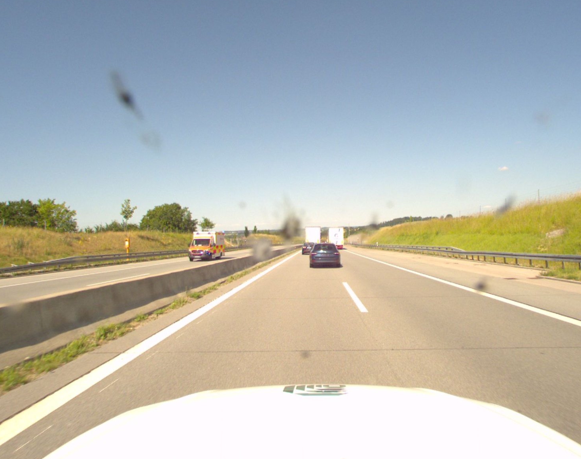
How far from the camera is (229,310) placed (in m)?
8.62

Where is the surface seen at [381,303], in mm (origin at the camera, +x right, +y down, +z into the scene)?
(2216, 1773, 9132)

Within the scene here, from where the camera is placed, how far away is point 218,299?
34.2 feet

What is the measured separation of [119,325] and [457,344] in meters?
5.71

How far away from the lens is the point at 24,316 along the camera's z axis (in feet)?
17.6

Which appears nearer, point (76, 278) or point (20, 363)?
point (20, 363)

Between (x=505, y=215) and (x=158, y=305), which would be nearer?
(x=158, y=305)

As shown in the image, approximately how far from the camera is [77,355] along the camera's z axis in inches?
215

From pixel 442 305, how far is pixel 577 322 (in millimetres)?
2644

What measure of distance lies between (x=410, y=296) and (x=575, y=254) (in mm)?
13192

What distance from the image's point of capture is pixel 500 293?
10.3 metres

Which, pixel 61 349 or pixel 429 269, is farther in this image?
pixel 429 269

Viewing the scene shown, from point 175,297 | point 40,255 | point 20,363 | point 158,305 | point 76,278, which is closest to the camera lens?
point 20,363

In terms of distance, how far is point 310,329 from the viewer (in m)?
6.52

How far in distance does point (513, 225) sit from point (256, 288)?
2385 cm

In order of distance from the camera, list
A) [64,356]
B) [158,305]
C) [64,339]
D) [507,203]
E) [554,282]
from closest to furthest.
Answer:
[64,356] → [64,339] → [158,305] → [554,282] → [507,203]

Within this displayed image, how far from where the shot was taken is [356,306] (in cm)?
873

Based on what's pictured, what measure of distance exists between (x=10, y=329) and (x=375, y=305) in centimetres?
684

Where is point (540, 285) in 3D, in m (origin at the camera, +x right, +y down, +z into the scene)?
(8.08, 1.79, 11.92)

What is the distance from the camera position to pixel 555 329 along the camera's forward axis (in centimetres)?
605

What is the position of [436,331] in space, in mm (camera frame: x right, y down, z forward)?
(2441, 1673, 6204)

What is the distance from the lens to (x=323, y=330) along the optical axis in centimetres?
644

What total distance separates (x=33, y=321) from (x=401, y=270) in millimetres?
16609
